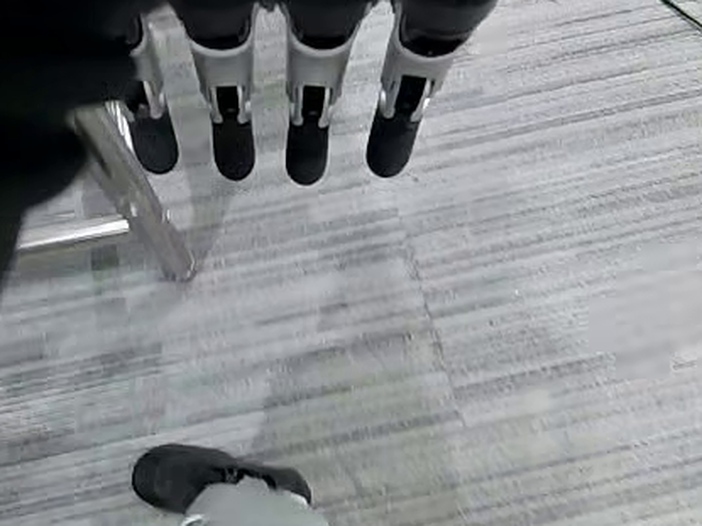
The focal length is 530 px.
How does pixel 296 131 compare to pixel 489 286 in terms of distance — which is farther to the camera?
pixel 489 286

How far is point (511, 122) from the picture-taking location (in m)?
0.703

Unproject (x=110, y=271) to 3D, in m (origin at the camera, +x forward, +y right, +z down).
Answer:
(0.589, -0.280, 0.010)

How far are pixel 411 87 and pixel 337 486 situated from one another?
490 mm

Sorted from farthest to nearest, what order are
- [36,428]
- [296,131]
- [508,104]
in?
[508,104], [36,428], [296,131]

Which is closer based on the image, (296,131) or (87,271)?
(296,131)

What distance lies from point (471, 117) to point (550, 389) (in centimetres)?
33.5

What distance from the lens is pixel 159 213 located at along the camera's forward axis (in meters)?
0.496

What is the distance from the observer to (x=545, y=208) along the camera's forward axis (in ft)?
2.222

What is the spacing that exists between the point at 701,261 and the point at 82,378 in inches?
28.02

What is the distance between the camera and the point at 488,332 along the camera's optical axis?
630 mm

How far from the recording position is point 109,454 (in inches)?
21.19

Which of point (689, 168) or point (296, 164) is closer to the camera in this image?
point (296, 164)

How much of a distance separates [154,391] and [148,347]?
4.9 centimetres

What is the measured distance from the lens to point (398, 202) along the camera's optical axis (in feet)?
2.155

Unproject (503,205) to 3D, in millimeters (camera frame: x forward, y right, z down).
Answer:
(672, 176, -68)

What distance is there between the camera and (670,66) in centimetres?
74.4

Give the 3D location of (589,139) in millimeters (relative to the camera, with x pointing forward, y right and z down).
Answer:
(708, 284, -150)

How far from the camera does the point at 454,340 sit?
0.622 meters

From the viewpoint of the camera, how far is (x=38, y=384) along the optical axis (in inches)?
21.51

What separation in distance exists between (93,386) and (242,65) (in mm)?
505

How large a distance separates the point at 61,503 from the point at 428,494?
386mm

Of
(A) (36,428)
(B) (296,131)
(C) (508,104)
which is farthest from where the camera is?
(C) (508,104)
